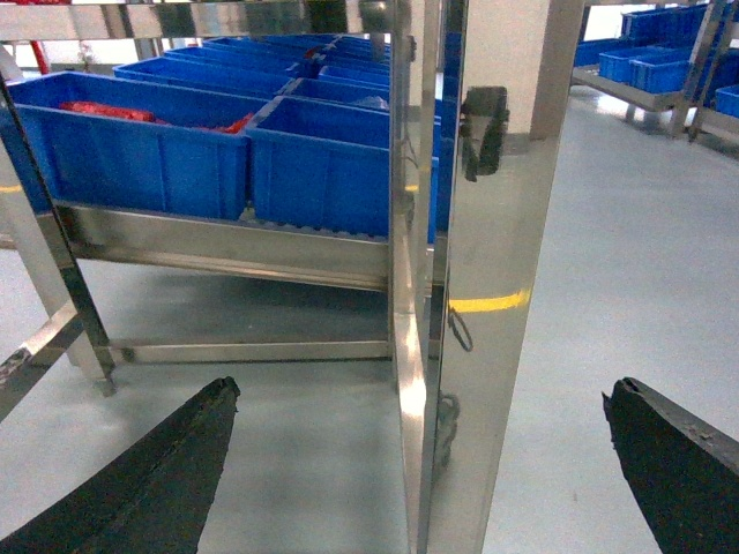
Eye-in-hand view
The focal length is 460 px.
Q1. Say the depth of the spot at (x=52, y=230). Use centimetres. Number only.
A1. 73.2

Q2. Between the spot at (x=355, y=221) and the spot at (x=703, y=447), what's closest to the camera?
A2. spot at (x=703, y=447)

Q3. whats closer to the camera the spot at (x=135, y=374) or the spot at (x=702, y=493)
A3. spot at (x=702, y=493)

Q4. Compute the depth of the spot at (x=286, y=270) in camera coordinates. Use centimetres. Number only.
A4. 88.9

Q5. What's the depth to the spot at (x=195, y=236) (centimetres)? Number only.
A5. 84.1

Q6. I want to know how far the spot at (x=52, y=230) is from the spot at (x=355, y=221). Use centimetres. Number only.
A6. 50.5

